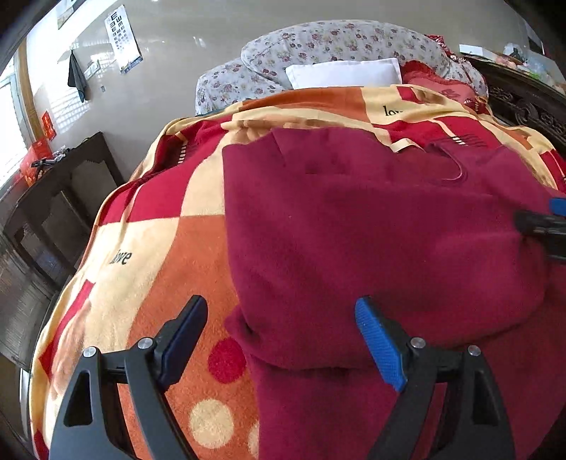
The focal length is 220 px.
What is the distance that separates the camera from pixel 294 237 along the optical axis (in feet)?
0.421

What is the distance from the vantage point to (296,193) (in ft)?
0.460

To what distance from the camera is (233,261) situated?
0.137m

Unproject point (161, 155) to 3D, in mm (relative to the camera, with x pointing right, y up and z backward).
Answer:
(-235, 162, -357)

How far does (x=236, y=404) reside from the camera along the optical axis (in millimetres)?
104

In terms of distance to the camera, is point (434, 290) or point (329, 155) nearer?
point (434, 290)

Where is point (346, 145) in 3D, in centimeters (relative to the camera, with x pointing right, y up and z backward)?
(6.0, 8.6, -18.3)

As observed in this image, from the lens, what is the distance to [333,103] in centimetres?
35.5

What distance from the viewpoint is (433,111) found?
0.289m

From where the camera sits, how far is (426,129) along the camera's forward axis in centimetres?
26.8

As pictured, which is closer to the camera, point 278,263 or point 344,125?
point 278,263

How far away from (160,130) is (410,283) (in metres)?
1.434

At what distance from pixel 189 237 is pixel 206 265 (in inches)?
1.54

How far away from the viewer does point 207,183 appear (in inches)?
8.35

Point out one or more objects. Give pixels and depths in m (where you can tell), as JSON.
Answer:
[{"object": "patterned blanket", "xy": [159, 248], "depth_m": 0.191}, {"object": "white pillow", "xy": [343, 73], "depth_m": 0.531}, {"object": "carved dark headboard", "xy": [524, 103]}, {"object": "floral quilt", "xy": [336, 42]}, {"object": "dark wooden cabinet", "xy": [60, 198]}, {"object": "red cushion", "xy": [442, 87]}]

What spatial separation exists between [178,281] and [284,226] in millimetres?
103

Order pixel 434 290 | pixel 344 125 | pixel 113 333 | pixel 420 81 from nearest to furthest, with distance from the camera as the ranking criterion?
1. pixel 434 290
2. pixel 113 333
3. pixel 344 125
4. pixel 420 81

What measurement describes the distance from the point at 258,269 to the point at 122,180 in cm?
174.9
